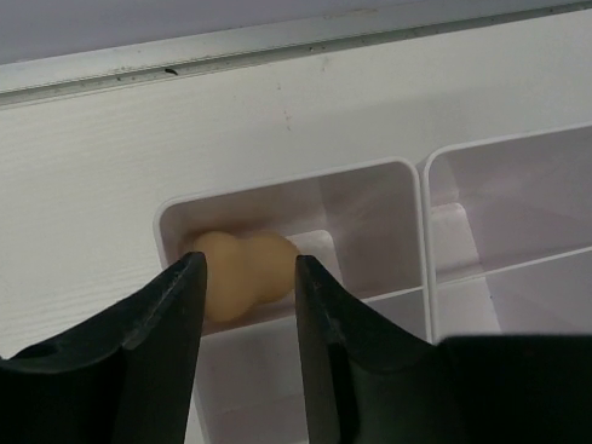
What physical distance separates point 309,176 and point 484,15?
281 mm

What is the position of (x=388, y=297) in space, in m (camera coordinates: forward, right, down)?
(0.185, 0.035, 0.029)

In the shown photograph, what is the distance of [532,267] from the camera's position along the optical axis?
0.877 feet

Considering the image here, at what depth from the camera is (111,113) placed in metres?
0.294

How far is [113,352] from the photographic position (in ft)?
0.231

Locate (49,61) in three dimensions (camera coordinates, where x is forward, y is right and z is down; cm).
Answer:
(30.3, -16.6, -10.8)

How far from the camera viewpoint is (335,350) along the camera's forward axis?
0.075 meters

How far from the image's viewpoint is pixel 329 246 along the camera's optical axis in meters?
0.287

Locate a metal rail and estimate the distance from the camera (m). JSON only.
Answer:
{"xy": [285, 39], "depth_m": 0.336}

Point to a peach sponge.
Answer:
(242, 271)

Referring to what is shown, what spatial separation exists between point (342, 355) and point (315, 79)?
0.901 ft

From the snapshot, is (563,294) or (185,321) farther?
(563,294)

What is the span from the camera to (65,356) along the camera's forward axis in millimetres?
67

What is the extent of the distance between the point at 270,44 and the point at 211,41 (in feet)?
0.138

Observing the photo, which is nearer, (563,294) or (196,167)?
(563,294)

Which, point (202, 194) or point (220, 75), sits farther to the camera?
point (220, 75)

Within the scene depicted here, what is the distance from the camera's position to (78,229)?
0.911ft

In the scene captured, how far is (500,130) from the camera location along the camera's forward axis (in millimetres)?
335

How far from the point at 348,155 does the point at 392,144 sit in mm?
32
